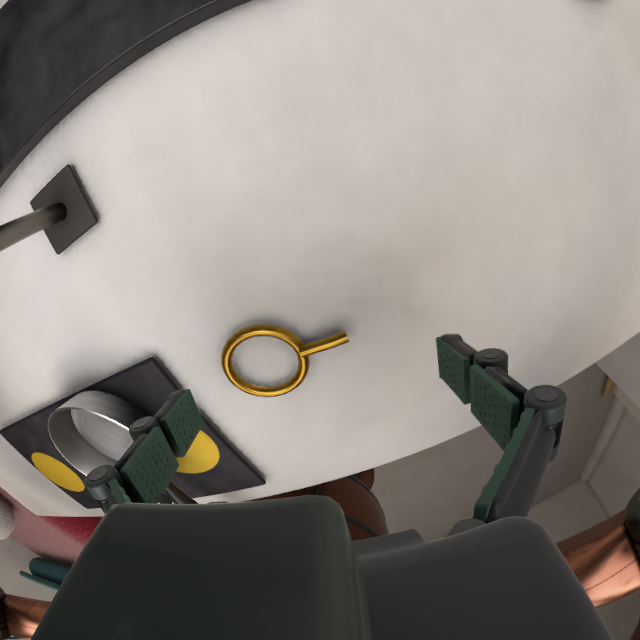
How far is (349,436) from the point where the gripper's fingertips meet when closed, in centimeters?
19.8

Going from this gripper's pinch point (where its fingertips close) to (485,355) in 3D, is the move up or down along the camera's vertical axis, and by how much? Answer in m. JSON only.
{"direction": "up", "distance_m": 0.020}

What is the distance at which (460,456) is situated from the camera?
1674 mm

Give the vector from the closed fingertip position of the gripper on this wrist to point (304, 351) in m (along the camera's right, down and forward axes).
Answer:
(-0.009, -0.010, 0.091)

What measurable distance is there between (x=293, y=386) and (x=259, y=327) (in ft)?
0.218

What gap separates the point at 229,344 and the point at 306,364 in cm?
6.7

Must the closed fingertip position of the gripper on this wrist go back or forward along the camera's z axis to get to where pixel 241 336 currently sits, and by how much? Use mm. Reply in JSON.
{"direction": "forward", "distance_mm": 83}

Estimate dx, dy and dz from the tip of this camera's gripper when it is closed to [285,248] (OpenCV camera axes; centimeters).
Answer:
(-2.2, -8.8, 6.0)

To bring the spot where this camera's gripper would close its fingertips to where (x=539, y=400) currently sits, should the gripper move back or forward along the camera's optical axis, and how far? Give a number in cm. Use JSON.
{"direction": "back", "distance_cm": 8.4}

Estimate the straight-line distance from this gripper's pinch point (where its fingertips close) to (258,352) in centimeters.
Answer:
11.5

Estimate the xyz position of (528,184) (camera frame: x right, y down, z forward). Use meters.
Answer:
(0.176, -0.115, 0.213)

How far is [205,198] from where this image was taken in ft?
0.669

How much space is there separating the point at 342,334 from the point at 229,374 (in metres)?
0.105

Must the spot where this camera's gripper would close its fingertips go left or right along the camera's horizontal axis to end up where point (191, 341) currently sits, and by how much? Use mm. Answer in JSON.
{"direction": "left", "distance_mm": 108}

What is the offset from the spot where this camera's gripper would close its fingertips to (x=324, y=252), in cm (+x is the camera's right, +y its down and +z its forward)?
(0.7, -8.5, 6.4)

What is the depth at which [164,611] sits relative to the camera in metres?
0.016

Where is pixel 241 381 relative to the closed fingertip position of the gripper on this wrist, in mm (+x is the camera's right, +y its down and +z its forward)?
(-67, 20, 109)

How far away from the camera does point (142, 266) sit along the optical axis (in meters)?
0.223

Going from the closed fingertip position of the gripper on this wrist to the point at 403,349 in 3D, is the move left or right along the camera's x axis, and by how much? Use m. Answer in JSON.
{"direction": "right", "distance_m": 0.080}

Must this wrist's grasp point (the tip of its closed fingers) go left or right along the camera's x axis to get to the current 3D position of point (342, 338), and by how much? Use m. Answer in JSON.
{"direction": "right", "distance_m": 0.022}
